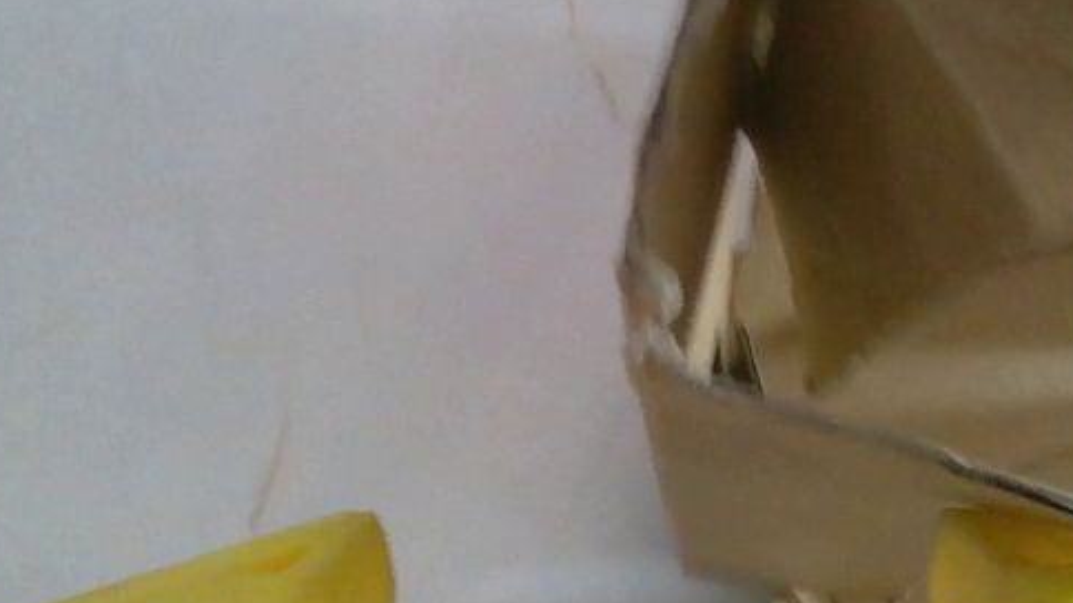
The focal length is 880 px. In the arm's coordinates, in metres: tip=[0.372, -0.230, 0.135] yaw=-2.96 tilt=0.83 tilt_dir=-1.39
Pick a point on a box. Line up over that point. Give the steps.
Box: pixel (998, 147)
Going straight down, the gripper lands at: (661, 572)
Gap right in the image ≈ 0.032 m
Gap up in the image ≈ 0.036 m
Image right, in the arm's axes = (cos(yaw), sin(yaw)) = (cos(-2.96), sin(-2.96)) = (-0.984, -0.181)
Image up, in the arm's axes = (-sin(yaw), cos(yaw)) = (0.181, -0.984)
Move = gap right · image right + gap up · image up = 0.032 · (-0.984, -0.181) + 0.036 · (0.181, -0.984) = (-0.025, -0.041) m
New position = tip + move = (0.372, -0.230) + (-0.025, -0.041) = (0.347, -0.271) m
Length of the move = √((-0.025)² + (-0.041)²) = 0.048 m
Lined up to begin with (within 0.02 m)? 0.048 ≥ 0.02, so no
